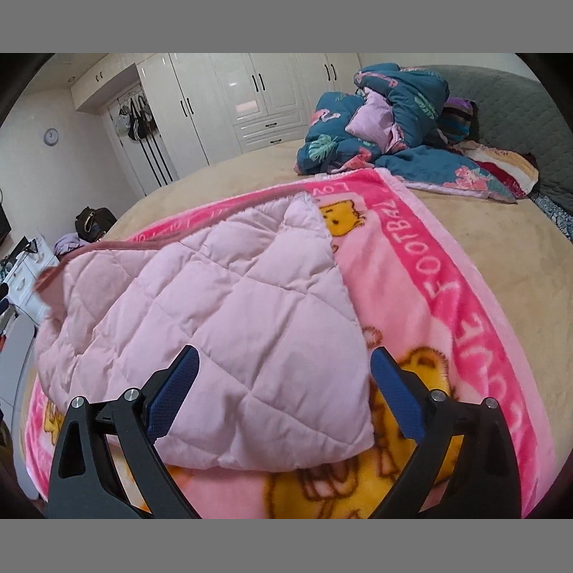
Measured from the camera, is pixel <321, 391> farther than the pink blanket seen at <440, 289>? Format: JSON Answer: {"result": false}
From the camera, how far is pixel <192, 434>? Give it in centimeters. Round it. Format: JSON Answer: {"result_cm": 12}
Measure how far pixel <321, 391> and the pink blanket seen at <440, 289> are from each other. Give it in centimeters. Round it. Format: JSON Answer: {"result_cm": 22}
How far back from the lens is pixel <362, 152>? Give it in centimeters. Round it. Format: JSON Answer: {"result_cm": 55}
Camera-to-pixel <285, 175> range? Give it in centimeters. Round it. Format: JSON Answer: {"result_cm": 73}
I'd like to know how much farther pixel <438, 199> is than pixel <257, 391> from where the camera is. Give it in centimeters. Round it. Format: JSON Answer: {"result_cm": 28}
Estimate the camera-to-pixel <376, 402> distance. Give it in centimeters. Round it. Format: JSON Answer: {"result_cm": 17}
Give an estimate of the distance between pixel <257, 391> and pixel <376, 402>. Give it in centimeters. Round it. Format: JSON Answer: {"result_cm": 12}
